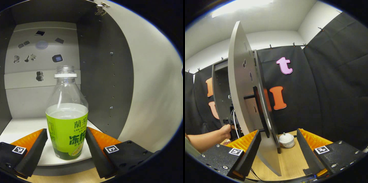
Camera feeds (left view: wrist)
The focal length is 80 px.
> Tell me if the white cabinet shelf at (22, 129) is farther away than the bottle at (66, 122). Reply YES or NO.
YES.
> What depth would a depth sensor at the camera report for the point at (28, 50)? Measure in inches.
About 9.0 inches.
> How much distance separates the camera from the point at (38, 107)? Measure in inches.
About 11.2 inches.
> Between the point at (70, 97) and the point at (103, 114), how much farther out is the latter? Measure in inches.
About 5.8 inches.
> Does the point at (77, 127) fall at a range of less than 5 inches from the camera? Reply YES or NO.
YES.
